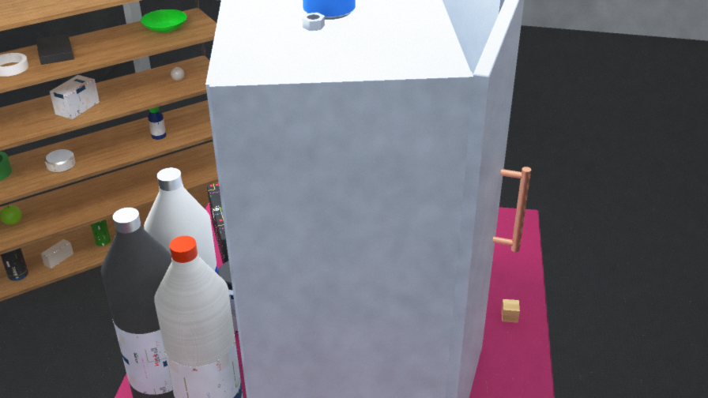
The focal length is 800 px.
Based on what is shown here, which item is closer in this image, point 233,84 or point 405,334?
point 233,84

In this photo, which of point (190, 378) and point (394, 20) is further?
point (190, 378)

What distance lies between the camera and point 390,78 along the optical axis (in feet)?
2.24

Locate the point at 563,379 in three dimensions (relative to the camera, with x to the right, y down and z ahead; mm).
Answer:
(579, 498, 2200)

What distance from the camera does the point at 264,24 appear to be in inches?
30.62

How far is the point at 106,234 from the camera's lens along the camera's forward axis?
8.702ft

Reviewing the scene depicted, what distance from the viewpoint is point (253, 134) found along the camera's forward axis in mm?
704

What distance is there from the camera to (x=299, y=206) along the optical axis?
752mm

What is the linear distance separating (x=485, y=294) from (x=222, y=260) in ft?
1.59

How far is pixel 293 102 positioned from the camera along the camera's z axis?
27.06 inches

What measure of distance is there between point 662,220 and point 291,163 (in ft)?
7.71

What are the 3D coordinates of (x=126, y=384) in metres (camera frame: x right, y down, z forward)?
(-0.326, 0.267, 1.146)

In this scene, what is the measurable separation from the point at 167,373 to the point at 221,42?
0.51m

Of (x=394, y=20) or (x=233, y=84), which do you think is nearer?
(x=233, y=84)

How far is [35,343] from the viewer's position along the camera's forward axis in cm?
232.9

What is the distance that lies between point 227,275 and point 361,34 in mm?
538

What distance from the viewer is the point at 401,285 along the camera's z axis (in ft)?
2.69
